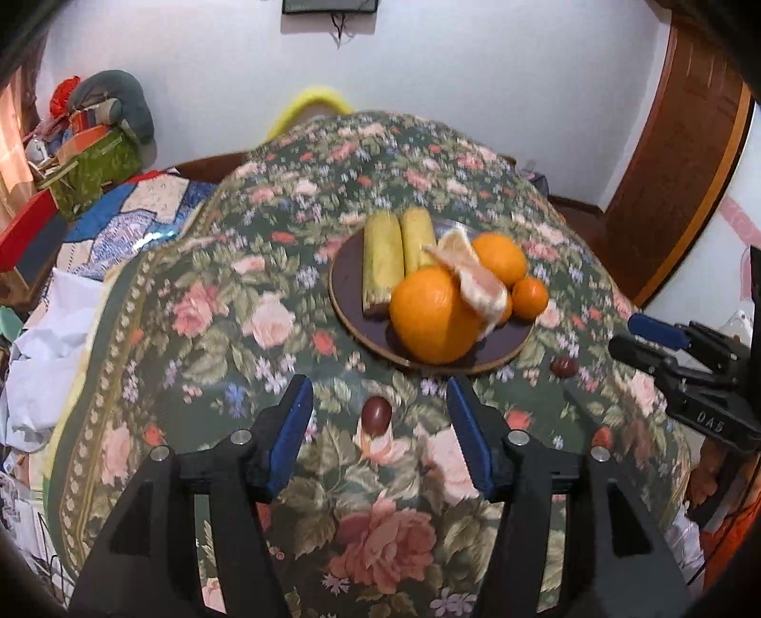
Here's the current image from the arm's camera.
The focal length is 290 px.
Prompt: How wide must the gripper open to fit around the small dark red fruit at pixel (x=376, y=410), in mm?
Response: approximately 19 mm

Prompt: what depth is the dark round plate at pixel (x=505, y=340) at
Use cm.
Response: approximately 23.0 cm

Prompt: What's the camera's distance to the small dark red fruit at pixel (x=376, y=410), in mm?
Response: approximately 177 mm

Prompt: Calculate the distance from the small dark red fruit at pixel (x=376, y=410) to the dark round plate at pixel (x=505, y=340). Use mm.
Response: approximately 126 mm

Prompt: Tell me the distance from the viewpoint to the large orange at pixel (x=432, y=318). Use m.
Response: approximately 0.174 m

